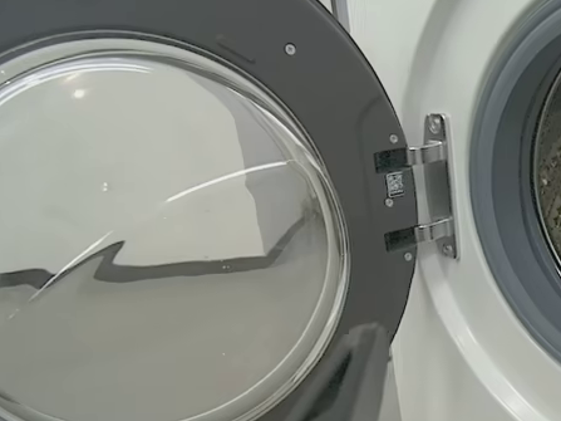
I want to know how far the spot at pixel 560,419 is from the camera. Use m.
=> 0.528 m
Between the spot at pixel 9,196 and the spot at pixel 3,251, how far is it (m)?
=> 0.036 m
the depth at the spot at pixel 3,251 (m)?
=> 0.476 m
